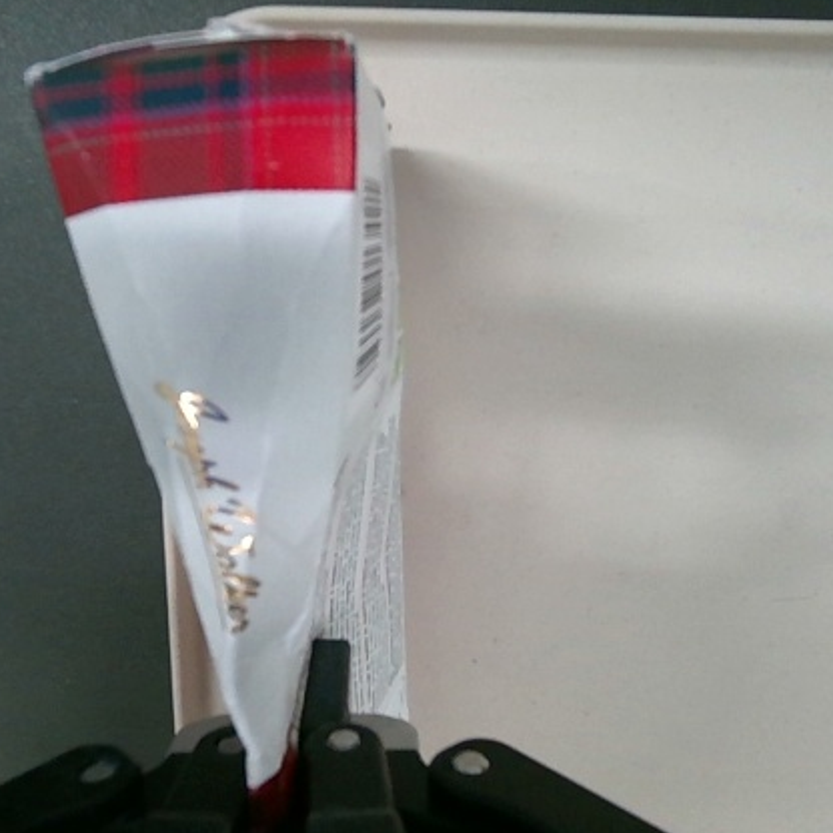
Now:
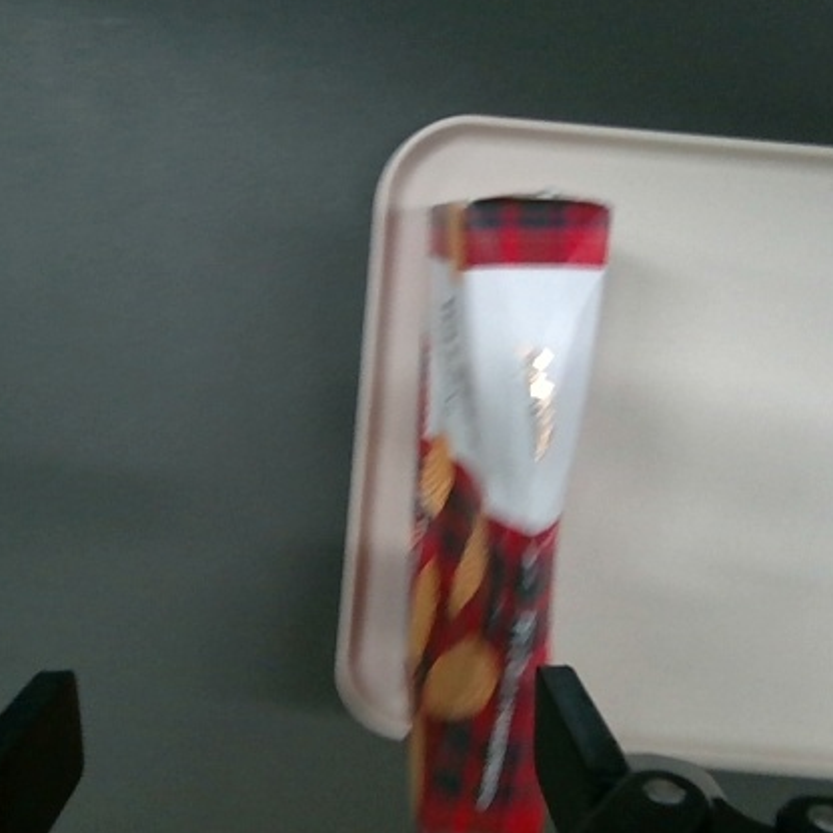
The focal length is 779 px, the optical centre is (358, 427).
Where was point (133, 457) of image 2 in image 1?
out of view
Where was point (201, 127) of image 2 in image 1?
out of view
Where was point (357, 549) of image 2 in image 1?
[186, 646]
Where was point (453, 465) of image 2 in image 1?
moved
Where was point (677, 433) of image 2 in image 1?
[624, 460]
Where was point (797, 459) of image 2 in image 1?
[795, 486]
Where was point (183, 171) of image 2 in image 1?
out of view
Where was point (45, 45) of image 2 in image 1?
out of view
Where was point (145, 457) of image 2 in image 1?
out of view
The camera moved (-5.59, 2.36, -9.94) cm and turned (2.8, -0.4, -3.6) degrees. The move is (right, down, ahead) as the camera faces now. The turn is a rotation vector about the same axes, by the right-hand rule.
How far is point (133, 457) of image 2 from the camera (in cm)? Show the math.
Match in image 1: out of view, so can't triangulate
Depth: about 33.9 cm
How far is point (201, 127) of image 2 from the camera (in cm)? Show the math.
Match in image 1: out of view, so can't triangulate
Depth: about 30.7 cm
